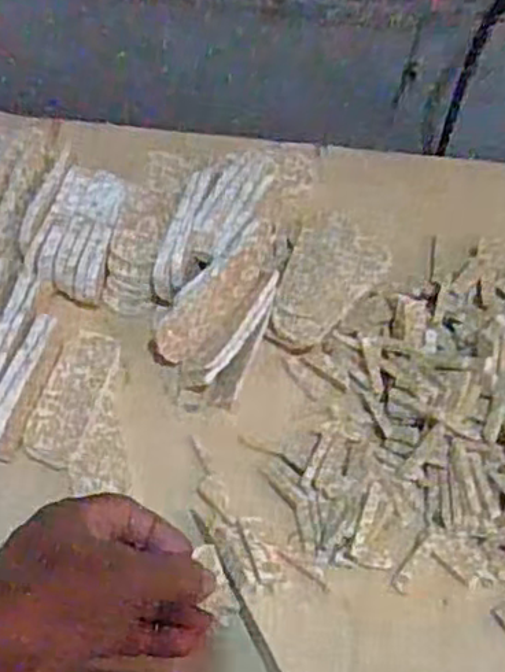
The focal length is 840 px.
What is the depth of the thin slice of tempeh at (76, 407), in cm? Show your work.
Opposite edges: (102, 333), (38, 462)
Real span ≈ 8.6 cm
Span in the image = √((102 − 38)² + (462 − 333)²) = 144 px
Distance = focal length × real span / span in the image = 840 × 8.6 / 144 = 50.2 cm
